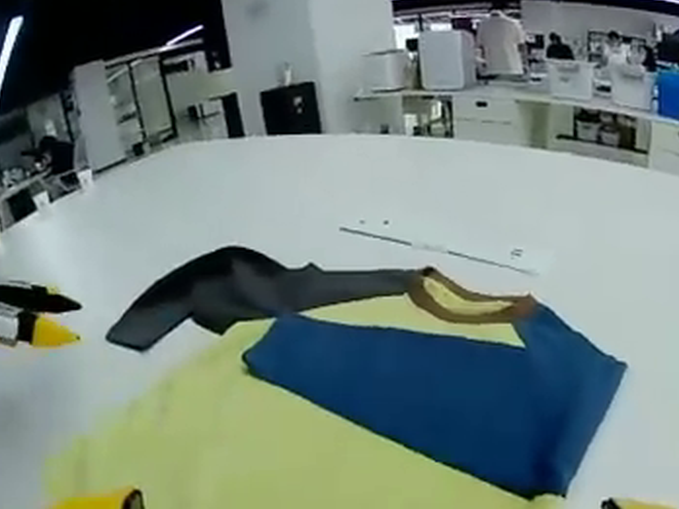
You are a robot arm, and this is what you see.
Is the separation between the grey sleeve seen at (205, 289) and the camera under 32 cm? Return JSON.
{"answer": false}

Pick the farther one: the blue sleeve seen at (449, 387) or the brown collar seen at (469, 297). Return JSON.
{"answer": "brown collar"}

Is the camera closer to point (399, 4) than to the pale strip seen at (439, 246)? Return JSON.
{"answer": false}

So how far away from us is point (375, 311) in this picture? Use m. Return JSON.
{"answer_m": 0.407}

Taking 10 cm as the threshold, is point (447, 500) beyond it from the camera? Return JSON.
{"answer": true}

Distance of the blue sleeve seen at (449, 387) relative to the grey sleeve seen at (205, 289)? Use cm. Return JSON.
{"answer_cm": 32.2}

